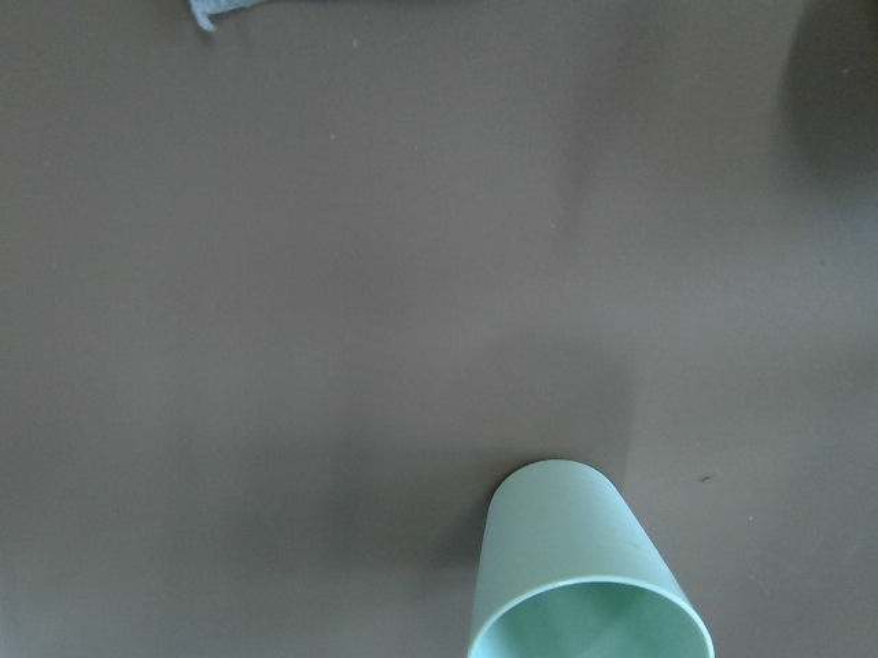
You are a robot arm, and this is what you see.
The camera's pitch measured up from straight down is 20°.
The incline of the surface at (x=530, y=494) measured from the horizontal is 83°.
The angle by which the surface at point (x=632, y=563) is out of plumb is 9°.
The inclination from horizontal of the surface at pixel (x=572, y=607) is 81°.
